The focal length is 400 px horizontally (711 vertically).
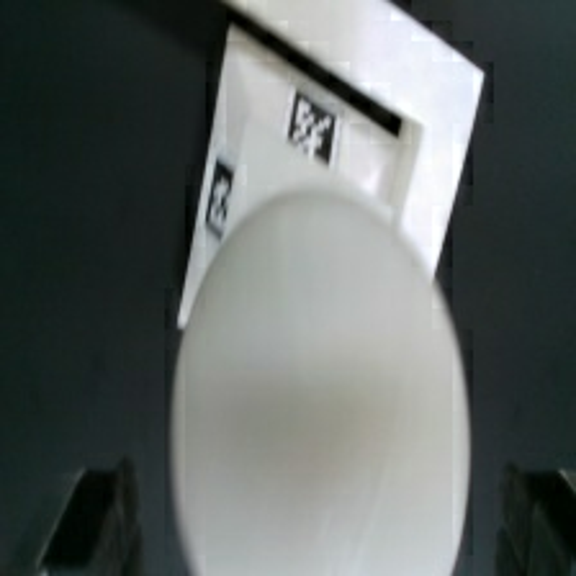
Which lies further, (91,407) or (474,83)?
(91,407)

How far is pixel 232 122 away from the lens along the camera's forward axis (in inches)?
7.51

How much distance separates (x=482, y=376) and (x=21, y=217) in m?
0.25

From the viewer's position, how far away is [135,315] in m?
0.21

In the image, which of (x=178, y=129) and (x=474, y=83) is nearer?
(x=474, y=83)

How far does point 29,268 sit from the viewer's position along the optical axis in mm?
205

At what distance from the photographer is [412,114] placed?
179 millimetres

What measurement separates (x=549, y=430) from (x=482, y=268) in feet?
0.24

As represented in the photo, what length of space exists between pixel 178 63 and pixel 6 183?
91mm

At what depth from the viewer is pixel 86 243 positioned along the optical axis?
0.20 m

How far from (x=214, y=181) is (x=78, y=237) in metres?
0.07

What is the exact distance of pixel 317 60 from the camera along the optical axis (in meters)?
0.18

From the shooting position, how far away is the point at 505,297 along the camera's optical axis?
224mm

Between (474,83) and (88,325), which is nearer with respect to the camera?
(474,83)

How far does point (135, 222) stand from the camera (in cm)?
20.5

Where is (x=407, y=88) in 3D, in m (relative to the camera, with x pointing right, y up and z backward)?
(0.050, 0.048, -0.177)

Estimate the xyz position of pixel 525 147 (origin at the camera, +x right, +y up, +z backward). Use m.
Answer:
(0.121, 0.040, -0.212)

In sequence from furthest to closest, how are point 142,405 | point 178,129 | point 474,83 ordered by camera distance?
point 142,405, point 178,129, point 474,83

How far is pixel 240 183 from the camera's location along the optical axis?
0.15 m

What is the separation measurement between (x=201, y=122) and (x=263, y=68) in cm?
3.5

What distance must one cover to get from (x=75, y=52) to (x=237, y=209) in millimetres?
102

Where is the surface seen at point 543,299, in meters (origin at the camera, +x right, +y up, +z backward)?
(0.139, -0.005, -0.225)

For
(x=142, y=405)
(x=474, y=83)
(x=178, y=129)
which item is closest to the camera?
(x=474, y=83)
